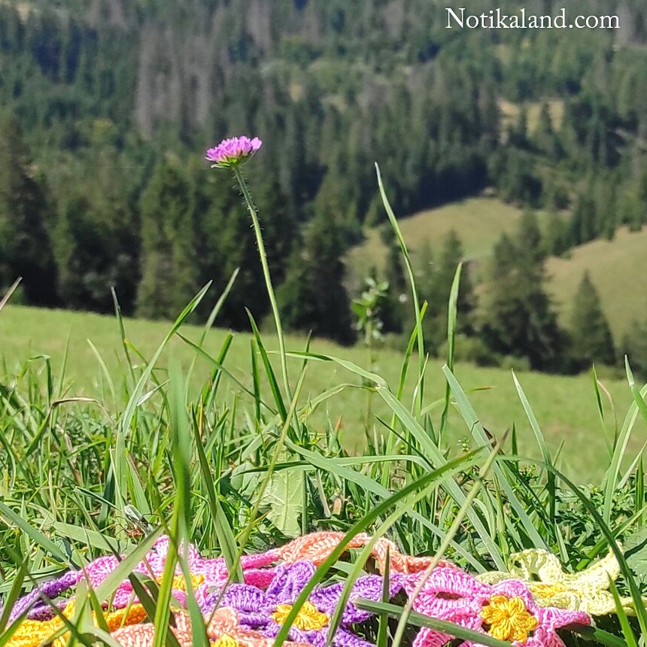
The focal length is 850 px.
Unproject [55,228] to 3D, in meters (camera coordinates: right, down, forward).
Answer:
(-13.55, -4.81, 42.54)

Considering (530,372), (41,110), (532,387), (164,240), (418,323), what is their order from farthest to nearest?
(41,110), (164,240), (530,372), (532,387), (418,323)

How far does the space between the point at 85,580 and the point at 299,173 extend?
247ft

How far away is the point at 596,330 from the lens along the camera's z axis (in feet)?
184

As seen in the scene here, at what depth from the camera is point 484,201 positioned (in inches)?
3126

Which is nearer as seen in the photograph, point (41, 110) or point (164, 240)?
point (164, 240)

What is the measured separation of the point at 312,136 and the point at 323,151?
2222 mm

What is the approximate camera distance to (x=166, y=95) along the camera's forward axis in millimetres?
73116

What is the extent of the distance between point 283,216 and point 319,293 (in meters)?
4.81

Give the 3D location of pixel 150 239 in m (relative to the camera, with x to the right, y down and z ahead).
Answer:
(-9.62, -4.68, 47.10)

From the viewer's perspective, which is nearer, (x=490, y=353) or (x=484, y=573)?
(x=484, y=573)

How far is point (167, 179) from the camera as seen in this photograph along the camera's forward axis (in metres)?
49.4

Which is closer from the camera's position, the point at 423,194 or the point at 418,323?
the point at 418,323

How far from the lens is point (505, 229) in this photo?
7511cm

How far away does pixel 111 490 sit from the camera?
1112mm

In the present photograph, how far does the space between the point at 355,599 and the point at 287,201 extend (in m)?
51.7

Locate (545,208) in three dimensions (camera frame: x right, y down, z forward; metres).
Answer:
(20.18, -10.49, 78.16)

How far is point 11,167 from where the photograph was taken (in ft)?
150

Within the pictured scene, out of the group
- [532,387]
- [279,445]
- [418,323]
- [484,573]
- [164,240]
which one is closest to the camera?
[279,445]

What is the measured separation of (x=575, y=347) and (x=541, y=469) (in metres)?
56.8

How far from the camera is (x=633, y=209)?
238ft

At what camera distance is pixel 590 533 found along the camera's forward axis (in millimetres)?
1012

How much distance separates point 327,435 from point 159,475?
0.95 ft
